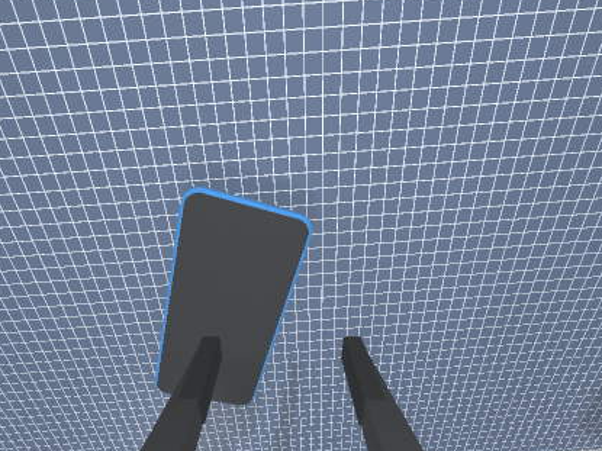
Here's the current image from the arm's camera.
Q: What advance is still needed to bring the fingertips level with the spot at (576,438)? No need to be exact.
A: 9 centimeters ahead.
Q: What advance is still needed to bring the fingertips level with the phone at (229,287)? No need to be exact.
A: 6 centimeters ahead.
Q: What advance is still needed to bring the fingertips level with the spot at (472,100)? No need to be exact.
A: 7 centimeters ahead.
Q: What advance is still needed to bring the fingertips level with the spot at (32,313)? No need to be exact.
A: 6 centimeters ahead.
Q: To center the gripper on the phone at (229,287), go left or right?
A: Left for the phone at (229,287).
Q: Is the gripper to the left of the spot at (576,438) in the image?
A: yes
